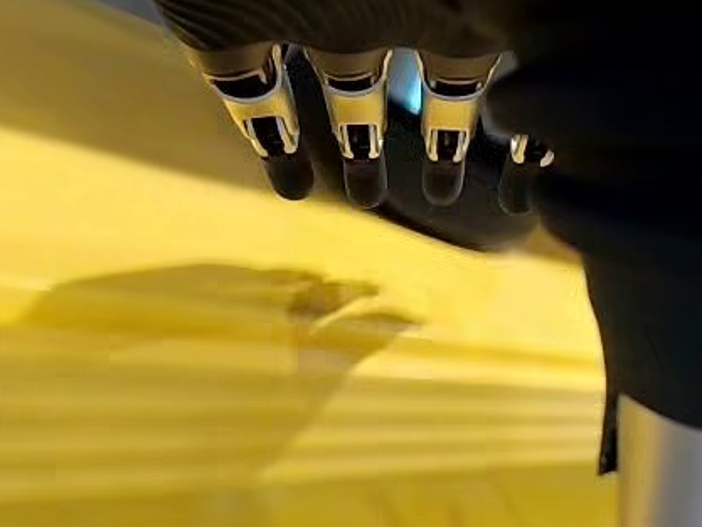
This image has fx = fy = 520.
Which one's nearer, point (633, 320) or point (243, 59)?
Point (633, 320)
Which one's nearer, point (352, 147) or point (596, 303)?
Point (596, 303)
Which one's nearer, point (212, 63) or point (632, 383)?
Point (632, 383)
